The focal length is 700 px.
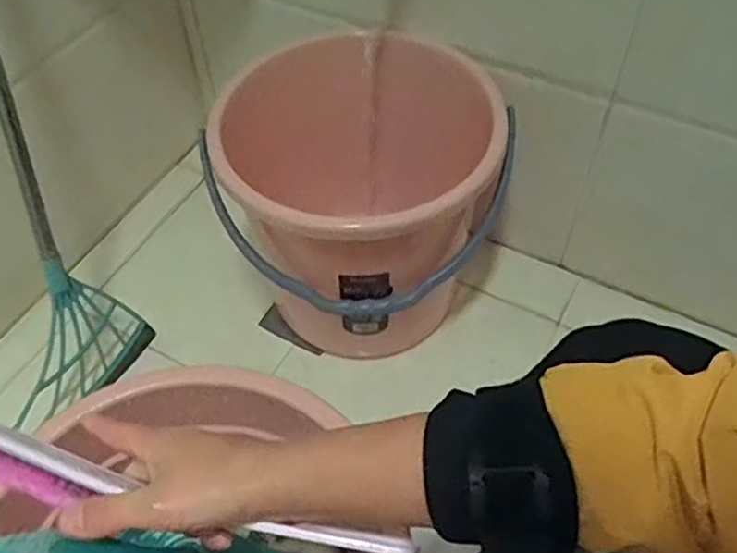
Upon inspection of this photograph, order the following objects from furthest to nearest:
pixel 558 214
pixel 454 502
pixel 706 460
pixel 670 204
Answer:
pixel 558 214 > pixel 670 204 > pixel 454 502 > pixel 706 460

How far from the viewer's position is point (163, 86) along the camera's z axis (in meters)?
1.00

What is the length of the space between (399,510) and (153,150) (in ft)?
2.71

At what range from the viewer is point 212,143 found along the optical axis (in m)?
0.72

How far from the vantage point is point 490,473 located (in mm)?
318

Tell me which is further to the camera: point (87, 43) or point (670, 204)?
point (87, 43)

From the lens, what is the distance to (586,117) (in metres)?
0.75

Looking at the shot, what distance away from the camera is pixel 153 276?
0.91 m

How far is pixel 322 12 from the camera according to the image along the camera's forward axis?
0.85 metres

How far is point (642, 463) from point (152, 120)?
2.920ft

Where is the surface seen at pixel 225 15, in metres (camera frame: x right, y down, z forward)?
(-0.193, -0.352, 0.937)

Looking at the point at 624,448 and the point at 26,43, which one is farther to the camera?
the point at 26,43

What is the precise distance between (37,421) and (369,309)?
0.41m

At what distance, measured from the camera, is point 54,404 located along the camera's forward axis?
814 mm

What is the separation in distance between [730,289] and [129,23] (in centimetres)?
81.5

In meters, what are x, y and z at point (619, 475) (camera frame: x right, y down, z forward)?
(0.105, 0.084, 0.303)

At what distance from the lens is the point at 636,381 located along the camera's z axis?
0.31 meters

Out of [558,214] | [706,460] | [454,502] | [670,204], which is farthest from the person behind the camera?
[558,214]

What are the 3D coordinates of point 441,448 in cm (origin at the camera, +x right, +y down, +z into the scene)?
(3.5, 8.2, 33.9)

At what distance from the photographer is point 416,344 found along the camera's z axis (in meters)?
0.89

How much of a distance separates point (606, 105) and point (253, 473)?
1.820ft

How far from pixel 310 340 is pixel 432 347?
15.6 cm

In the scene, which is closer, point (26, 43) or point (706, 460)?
point (706, 460)
